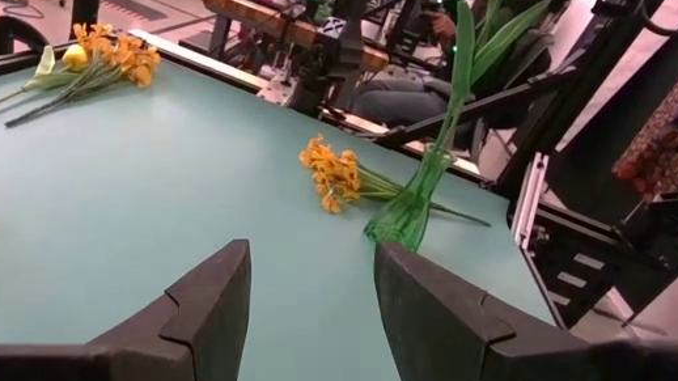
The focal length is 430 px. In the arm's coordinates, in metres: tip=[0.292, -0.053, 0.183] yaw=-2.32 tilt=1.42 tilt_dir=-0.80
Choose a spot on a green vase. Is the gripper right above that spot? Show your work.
Green vase: pixel (397, 224)
Where the gripper would land: below the picture
Error right in the picture ≈ 0.180 m
Error up in the picture ≈ 0.318 m
Picture right, in the arm's axes = (cos(yaw), sin(yaw)) = (cos(-2.32), sin(-2.32)) = (-0.681, -0.732)
Picture up, in the arm's axes = (-sin(yaw), cos(yaw)) = (0.732, -0.681)
Move = error right × picture right + error up × picture up = 0.180 × (-0.681, -0.732) + 0.318 × (0.732, -0.681) = (0.110, -0.348) m
New position = tip + move = (0.292, -0.053) + (0.110, -0.348) = (0.402, -0.401) m
Length of the move = √(0.110² + (-0.348)²) = 0.365 m
Lined up (within 0.02 m)? 0.365 ≥ 0.02, so no
